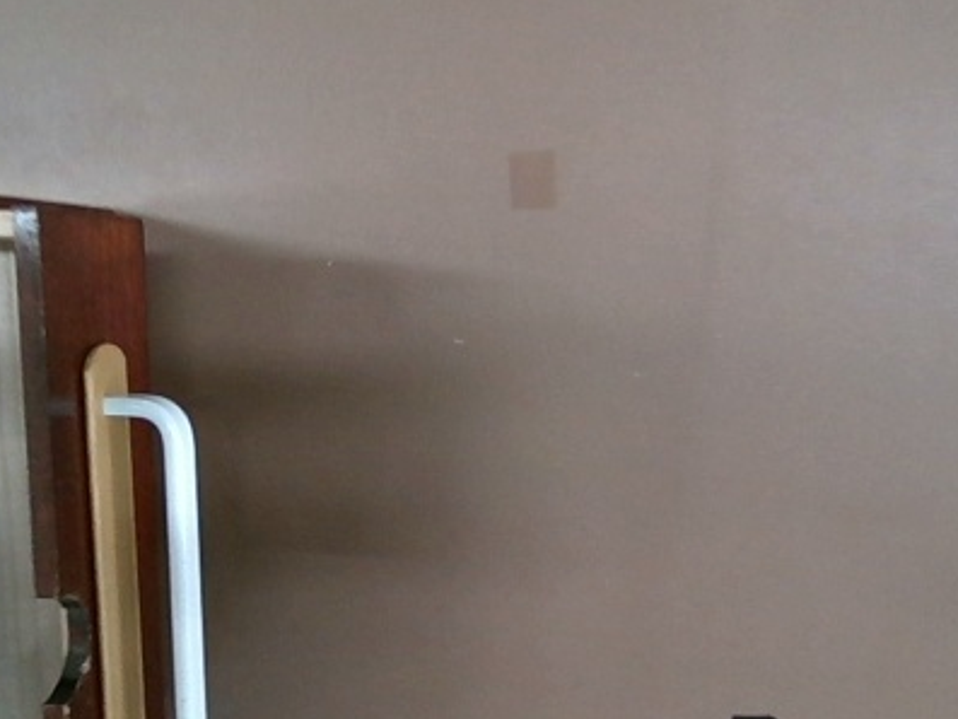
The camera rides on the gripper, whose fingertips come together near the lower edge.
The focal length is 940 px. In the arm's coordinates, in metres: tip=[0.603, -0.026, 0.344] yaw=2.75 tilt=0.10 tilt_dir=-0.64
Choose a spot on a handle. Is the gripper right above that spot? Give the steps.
Handle: at (189, 570)
Going straight down, the gripper lands at: (550, 394)
Error right in the image ≈ -0.156 m
Error up in the image ≈ -0.062 m
Image right, in the arm's axes = (cos(yaw), sin(yaw)) = (cos(2.75), sin(2.75)) = (-0.924, 0.382)
Image up, in the arm's axes = (-sin(yaw), cos(yaw)) = (-0.382, -0.924)
Move = error right * image right + error up * image up = -0.156 * (-0.924, 0.382) + (-0.062) * (-0.382, -0.924) = (0.168, -0.002) m
New position = tip + move = (0.603, -0.026) + (0.168, -0.002) = (0.771, -0.028) m
Length of the move = sqrt(0.168^2 + (-0.002)^2) = 0.168 m
Lined up (within 0.02 m)? 0.168 >= 0.02, so no
